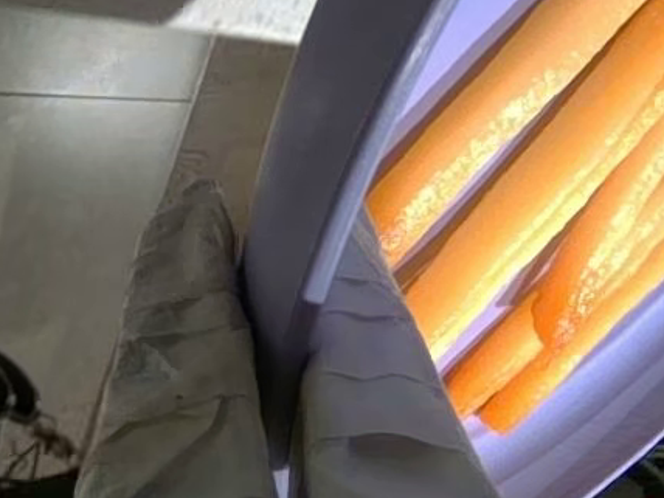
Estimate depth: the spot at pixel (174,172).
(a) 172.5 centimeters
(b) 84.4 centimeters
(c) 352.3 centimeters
a
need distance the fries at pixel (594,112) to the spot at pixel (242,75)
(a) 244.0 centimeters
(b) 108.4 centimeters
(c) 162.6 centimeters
c
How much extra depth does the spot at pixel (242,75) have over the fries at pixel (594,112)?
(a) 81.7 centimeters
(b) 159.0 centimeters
b
